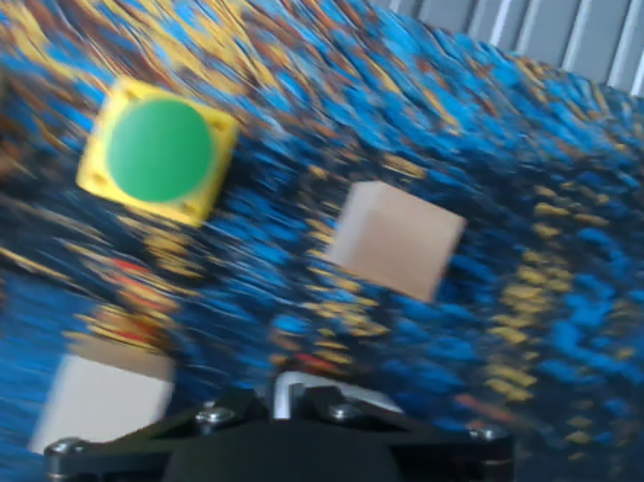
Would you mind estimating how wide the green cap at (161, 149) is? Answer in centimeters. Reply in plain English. I'd estimate 5.6 centimetres.
